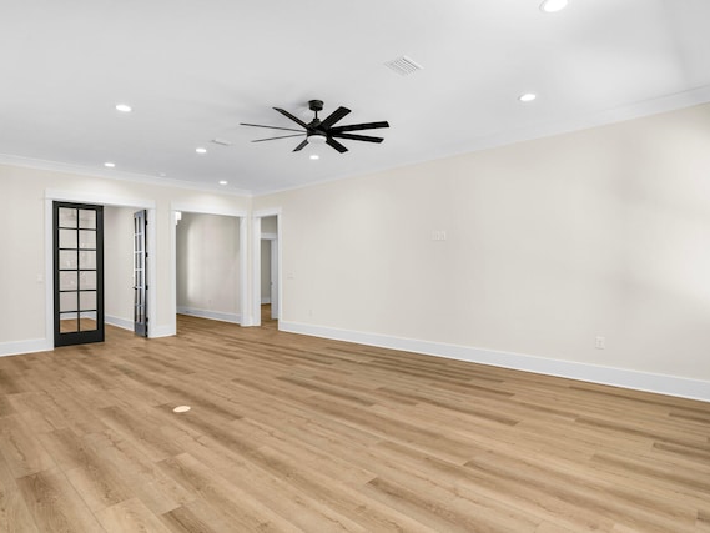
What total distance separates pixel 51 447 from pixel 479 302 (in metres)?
4.51

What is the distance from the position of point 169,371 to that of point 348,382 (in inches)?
87.7

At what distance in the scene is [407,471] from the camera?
251 cm

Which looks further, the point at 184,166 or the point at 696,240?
the point at 184,166

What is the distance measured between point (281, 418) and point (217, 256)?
273 inches

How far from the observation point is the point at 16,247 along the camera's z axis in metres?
5.78

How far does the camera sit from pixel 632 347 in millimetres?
4093

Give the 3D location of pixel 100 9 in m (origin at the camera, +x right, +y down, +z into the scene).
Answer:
(-1.58, -1.59, 2.50)

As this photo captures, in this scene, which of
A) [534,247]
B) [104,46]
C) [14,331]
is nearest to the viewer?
[104,46]

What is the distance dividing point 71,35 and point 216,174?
4129mm

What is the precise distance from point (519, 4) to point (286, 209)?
5.91 meters

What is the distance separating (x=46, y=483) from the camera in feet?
7.78

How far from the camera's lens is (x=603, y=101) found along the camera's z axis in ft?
13.1

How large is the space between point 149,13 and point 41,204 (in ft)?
16.1

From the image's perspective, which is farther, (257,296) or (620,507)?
(257,296)

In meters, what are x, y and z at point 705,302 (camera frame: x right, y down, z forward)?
(3.24, 0.34, 3.72)

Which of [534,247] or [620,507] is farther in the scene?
[534,247]

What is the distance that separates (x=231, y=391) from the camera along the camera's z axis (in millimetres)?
4096

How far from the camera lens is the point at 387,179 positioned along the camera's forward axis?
6300mm

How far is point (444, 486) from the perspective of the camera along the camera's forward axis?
2339 mm

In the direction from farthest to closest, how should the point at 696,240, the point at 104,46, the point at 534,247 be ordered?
the point at 534,247
the point at 696,240
the point at 104,46

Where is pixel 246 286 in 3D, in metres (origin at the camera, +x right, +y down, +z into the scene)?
(-2.27, 0.42, 8.42)

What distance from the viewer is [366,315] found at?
21.5 ft
